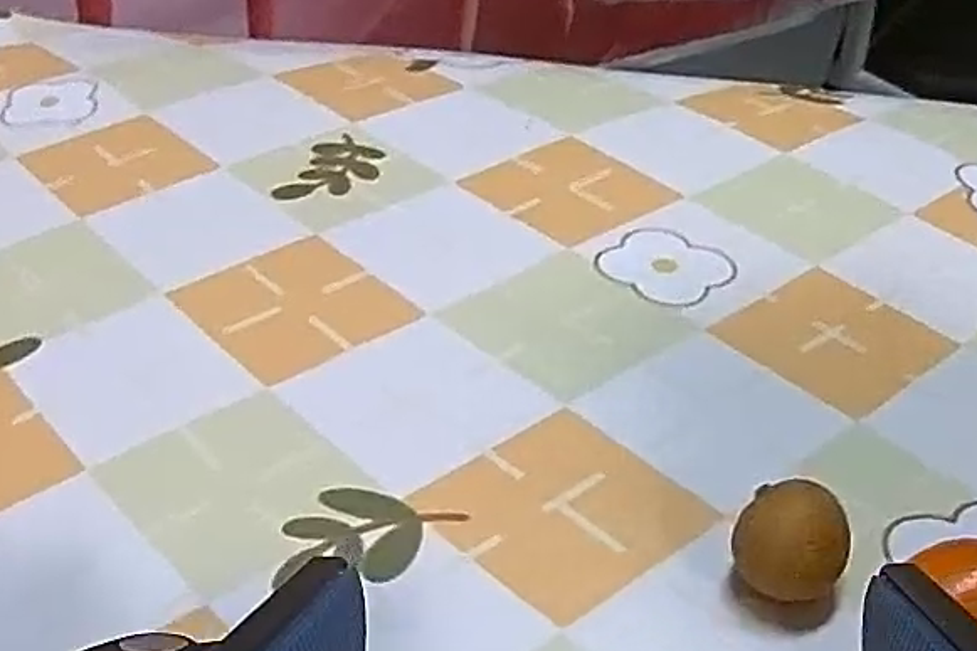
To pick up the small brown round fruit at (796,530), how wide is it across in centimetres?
2.7
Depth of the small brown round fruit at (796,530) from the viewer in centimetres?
27.5
